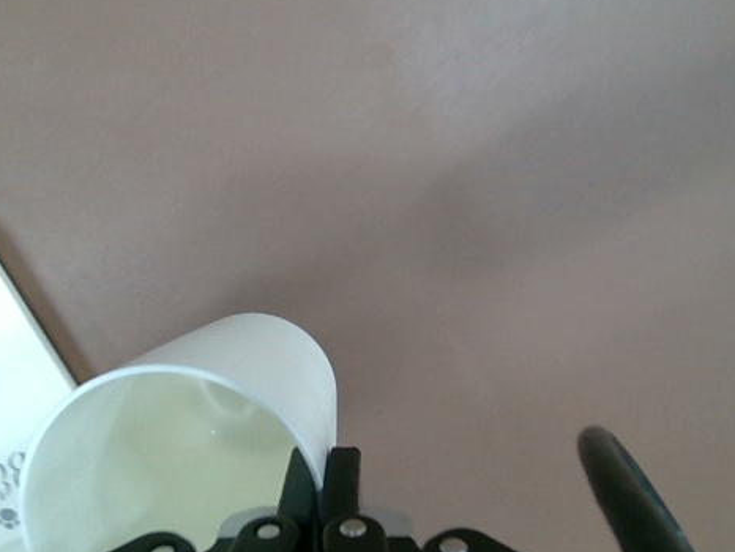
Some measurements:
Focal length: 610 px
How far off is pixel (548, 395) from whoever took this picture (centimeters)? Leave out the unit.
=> 36.4
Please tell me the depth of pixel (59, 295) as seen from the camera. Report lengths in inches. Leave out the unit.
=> 14.2
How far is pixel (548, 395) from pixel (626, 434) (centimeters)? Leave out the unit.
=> 5.5
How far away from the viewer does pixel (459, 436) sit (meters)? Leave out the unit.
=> 0.373
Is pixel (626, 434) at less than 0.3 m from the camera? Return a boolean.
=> false
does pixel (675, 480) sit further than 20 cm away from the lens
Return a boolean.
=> true
